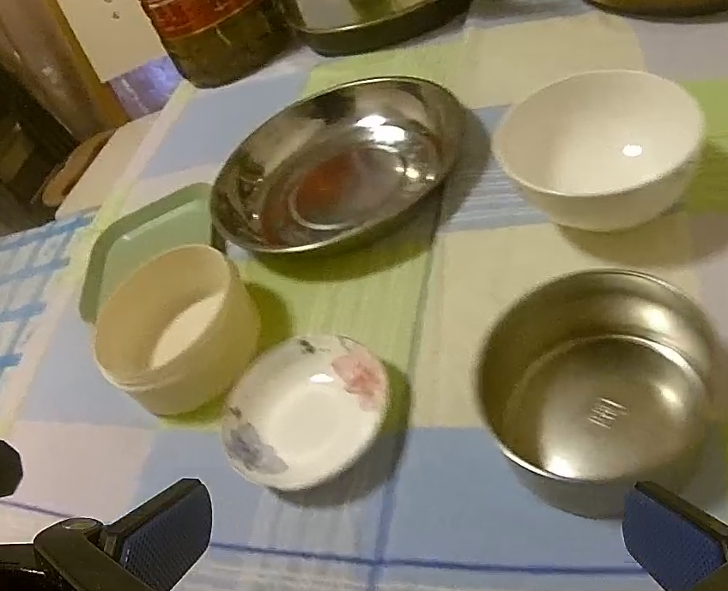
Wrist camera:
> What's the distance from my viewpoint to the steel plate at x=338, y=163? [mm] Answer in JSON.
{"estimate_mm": 529}
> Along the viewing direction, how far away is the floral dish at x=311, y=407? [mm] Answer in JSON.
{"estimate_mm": 381}
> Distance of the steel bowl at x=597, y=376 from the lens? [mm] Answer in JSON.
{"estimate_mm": 315}
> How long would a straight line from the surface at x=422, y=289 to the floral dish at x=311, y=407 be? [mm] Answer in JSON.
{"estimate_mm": 103}
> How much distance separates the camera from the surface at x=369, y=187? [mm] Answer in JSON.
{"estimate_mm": 492}
